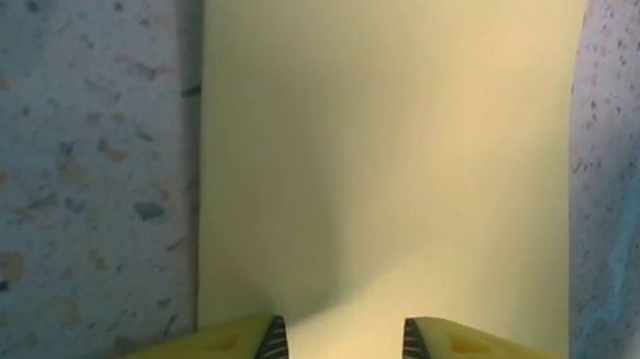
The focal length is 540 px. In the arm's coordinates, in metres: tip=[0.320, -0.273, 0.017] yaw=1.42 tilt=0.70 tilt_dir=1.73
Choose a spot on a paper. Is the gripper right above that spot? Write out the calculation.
Paper: pixel (385, 126)
Spot straight below the gripper: (319, 323)
Offset right in the image ≈ 0.013 m
Offset up in the image ≈ 0.035 m
Image right, in the arm's axes = (cos(yaw), sin(yaw)) = (cos(1.42), sin(1.42)) = (0.150, 0.989)
Image up, in the arm's axes = (-sin(yaw), cos(yaw)) = (-0.989, 0.150)
Move = offset right * image right + offset up * image up = 0.013 * (0.150, 0.989) + 0.035 * (-0.989, 0.150) = (-0.033, 0.018) m
Target = tip + move = (0.320, -0.273) + (-0.033, 0.018) = (0.287, -0.255) m
Distance to move = sqrt((-0.033)^2 + 0.018^2) = 0.038 m
Lined up (within 0.02 m)? 0.038 >= 0.02, so no
